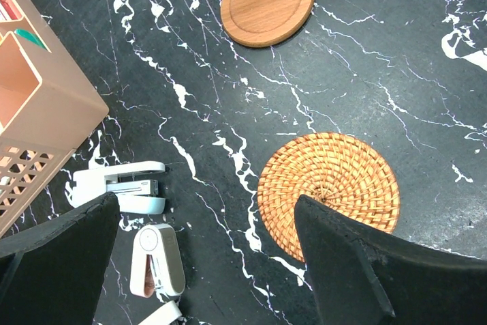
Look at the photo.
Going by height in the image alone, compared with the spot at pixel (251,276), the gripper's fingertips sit higher.
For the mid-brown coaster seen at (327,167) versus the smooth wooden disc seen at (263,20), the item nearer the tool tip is the mid-brown coaster.
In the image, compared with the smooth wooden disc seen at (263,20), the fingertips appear lower.
